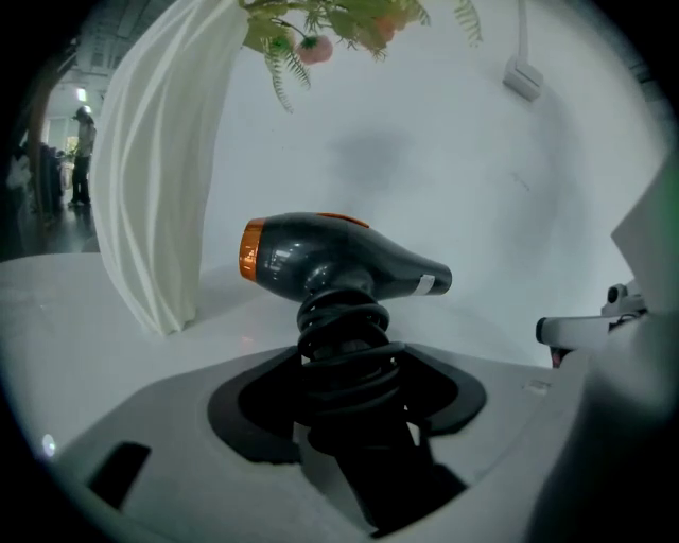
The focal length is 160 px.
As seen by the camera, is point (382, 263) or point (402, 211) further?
point (402, 211)

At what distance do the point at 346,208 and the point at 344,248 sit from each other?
0.250 meters

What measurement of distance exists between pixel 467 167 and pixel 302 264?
0.364 m

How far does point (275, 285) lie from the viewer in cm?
12.0

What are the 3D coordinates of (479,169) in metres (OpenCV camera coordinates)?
(0.274, -0.202, 0.230)

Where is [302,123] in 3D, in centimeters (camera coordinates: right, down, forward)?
(-9.3, -34.7, 29.5)

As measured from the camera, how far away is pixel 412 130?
0.807 ft

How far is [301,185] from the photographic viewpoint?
1.140ft

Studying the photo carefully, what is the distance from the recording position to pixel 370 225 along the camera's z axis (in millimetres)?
334

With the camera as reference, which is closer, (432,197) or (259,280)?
(259,280)

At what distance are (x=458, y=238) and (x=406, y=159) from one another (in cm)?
19.3

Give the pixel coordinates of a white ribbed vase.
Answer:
[154,179]

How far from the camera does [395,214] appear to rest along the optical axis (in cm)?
31.3

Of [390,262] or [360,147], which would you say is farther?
[360,147]

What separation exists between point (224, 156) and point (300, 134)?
0.290m

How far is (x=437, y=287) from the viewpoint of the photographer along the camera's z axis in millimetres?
170

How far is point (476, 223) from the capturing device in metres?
0.266

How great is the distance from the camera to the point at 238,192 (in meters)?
0.405
